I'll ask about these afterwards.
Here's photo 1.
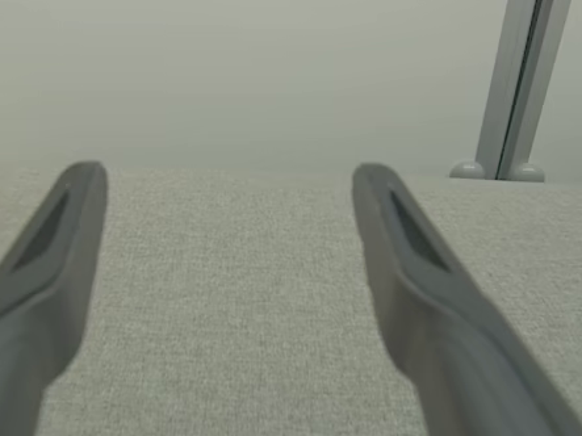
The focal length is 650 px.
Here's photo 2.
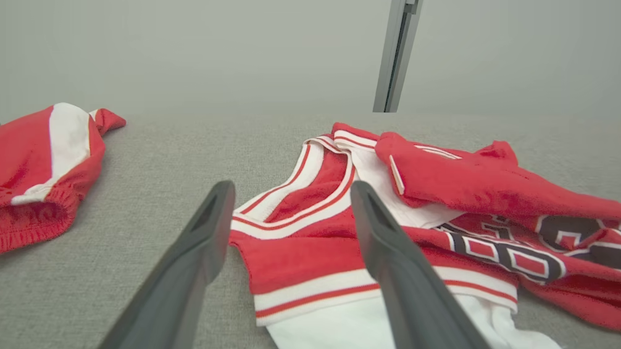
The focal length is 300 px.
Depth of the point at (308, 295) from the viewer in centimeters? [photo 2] 18.4 centimeters.
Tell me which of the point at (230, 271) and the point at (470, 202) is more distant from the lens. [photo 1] The point at (470, 202).
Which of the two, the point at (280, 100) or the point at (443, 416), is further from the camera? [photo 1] The point at (280, 100).
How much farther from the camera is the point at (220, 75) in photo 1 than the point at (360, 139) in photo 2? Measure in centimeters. 40.6 centimeters.
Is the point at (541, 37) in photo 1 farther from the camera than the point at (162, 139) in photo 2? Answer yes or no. Yes.
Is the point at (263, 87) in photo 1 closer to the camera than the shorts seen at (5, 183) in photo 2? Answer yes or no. No.
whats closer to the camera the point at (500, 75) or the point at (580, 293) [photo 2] The point at (580, 293).
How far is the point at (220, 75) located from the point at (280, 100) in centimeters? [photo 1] 7.5 centimeters.
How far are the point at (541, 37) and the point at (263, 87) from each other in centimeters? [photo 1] 31.1 centimeters.
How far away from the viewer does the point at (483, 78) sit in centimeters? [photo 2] 73.5 centimeters.
